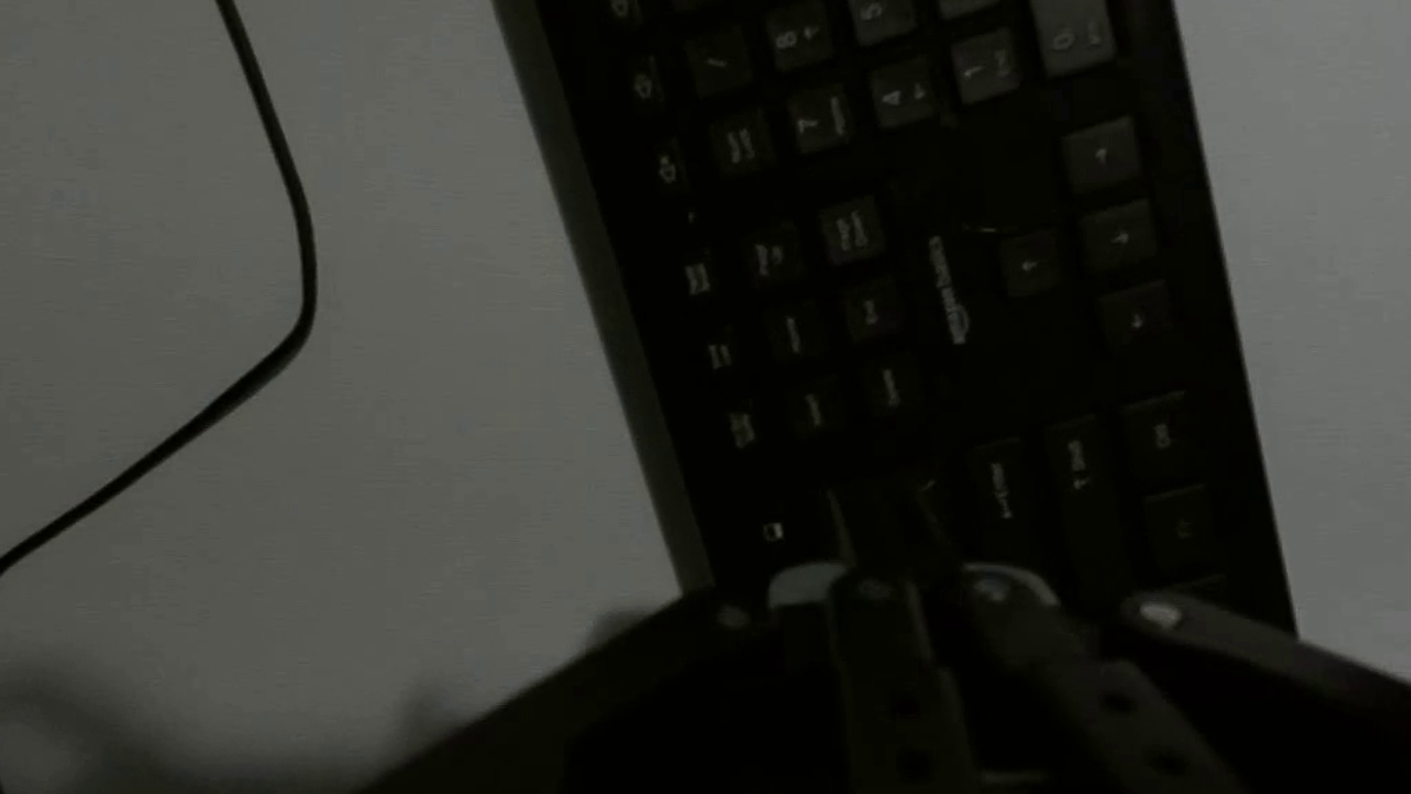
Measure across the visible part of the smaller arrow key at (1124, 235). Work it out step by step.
True size ~ 1.6 cm
Edges: (1085, 247), (1154, 226)
Size in the image = sqrt((1154 - 1085)**2 + (247 - 226)**2) = 72 px
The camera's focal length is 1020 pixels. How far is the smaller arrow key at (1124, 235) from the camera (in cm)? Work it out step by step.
Distance from the camera = focal length * true size / size in the image = 1020 * 1.6 / 72 = 22.7 cm
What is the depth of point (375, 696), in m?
0.308
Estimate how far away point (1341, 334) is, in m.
0.244
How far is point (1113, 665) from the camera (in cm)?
10.4
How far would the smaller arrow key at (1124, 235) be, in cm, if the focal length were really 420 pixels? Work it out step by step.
Distance from the camera = focal length * true size / size in the image = 420 * 1.6 / 72 = 9.3 cm
